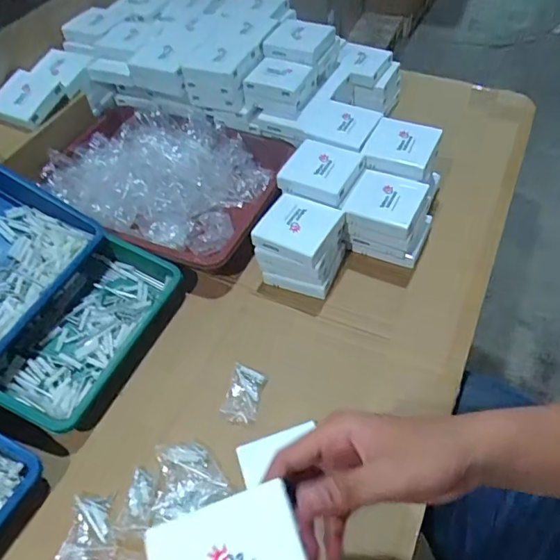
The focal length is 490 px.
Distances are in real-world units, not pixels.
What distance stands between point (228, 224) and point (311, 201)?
0.478 feet

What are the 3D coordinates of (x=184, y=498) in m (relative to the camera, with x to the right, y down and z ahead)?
(-0.091, 0.208, 0.466)

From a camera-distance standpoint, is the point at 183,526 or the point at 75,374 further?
the point at 75,374

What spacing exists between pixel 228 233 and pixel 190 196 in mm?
84

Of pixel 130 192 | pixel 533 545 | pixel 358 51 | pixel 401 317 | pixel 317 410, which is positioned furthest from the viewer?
pixel 358 51

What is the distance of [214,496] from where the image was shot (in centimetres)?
47.0

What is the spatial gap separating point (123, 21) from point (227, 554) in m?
0.800

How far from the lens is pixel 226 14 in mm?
768

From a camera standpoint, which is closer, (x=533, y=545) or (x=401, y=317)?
(x=533, y=545)

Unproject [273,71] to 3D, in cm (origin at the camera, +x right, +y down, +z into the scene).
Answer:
(-1.0, -30.3, 71.0)

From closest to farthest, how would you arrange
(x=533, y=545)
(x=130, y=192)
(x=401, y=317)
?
1. (x=533, y=545)
2. (x=401, y=317)
3. (x=130, y=192)

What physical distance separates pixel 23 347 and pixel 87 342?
0.071 m

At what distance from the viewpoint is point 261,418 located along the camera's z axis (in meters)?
0.524

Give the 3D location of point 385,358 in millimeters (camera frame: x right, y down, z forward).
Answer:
(122, 90, 567)

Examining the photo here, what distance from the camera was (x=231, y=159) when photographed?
28.39 inches

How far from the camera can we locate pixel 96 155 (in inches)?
29.17

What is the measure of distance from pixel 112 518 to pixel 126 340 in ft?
0.634

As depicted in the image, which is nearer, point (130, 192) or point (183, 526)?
point (183, 526)

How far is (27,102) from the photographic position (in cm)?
70.5

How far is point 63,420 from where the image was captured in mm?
512

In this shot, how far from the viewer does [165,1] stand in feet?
2.680

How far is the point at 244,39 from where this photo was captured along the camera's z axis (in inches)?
28.54

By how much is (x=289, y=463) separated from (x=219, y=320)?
28.8cm
